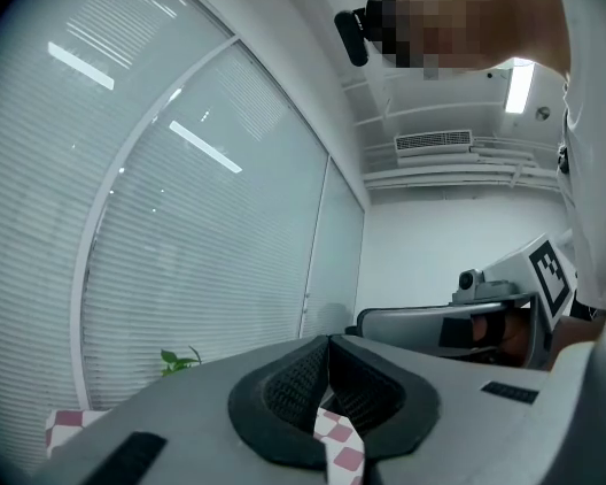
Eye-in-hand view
the surface at (251,286) compared to the surface at (350,125), nearer: surface at (251,286)
point-to-point distance the surface at (342,147)–the surface at (251,286) (meters): 1.56
sensor-to-surface at (475,193) distance (meters): 1.60
